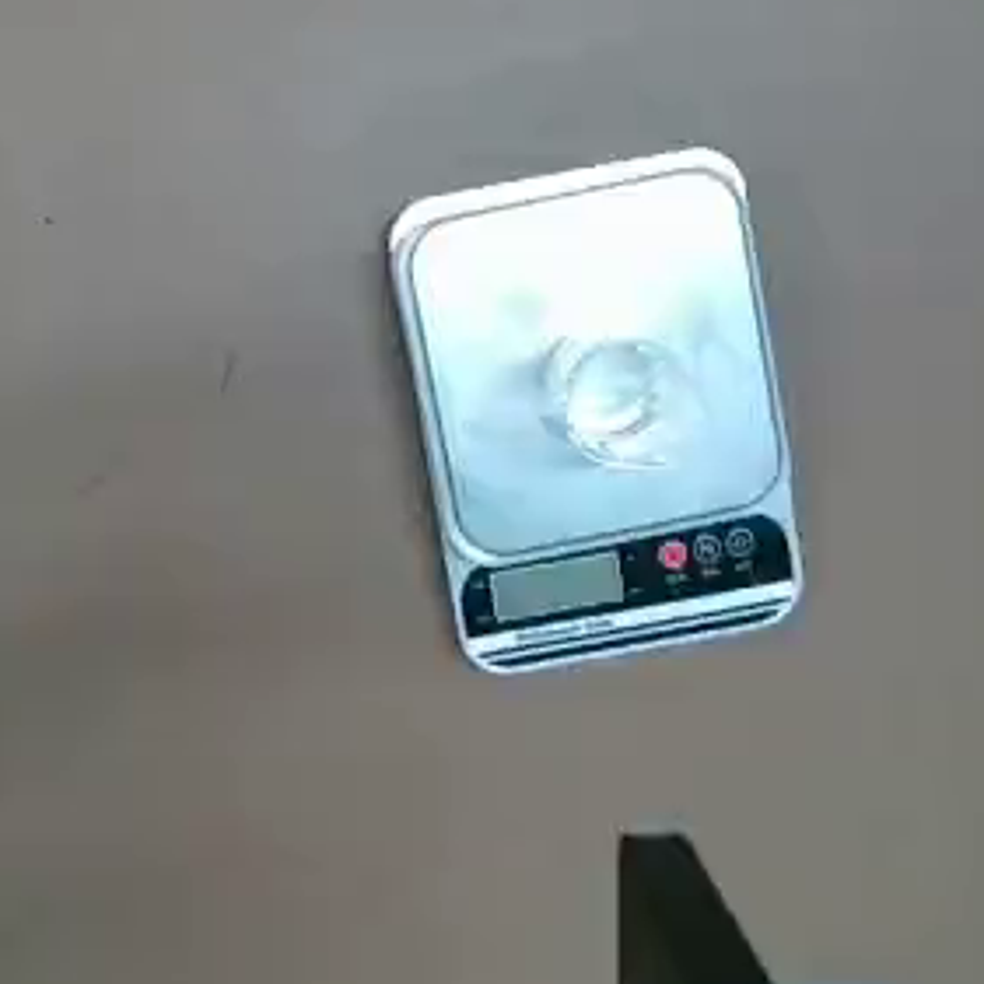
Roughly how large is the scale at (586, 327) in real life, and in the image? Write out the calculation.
Actual size ≈ 20.5 cm
Edge pixels: (559, 176), (640, 649)
Apparent size = √((640 - 559)² + (649 - 176)²) = 480 px
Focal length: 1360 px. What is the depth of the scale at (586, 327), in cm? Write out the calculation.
Distance from the camera = focal length × actual size / apparent size = 1360 × 20.5 / 480 = 58.1 cm
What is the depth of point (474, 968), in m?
0.61
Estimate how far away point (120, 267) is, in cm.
57.4
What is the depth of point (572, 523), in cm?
56.3
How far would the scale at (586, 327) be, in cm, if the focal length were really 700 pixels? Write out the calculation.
Distance from the camera = focal length × actual size / apparent size = 700 × 20.5 / 480 = 29.9 cm
